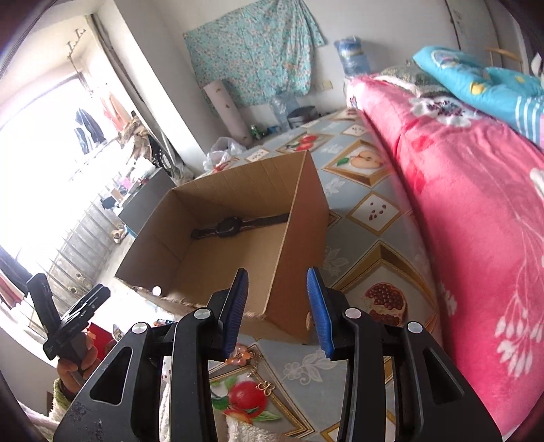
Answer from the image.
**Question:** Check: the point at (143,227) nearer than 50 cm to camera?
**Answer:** Yes

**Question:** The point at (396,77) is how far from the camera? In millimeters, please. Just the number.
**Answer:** 491

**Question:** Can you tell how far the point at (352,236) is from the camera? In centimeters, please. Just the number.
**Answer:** 28.2

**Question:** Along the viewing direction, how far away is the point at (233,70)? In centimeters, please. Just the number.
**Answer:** 167.5

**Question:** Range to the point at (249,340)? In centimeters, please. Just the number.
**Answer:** 23.7

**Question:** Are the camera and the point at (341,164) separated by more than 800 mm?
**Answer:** No

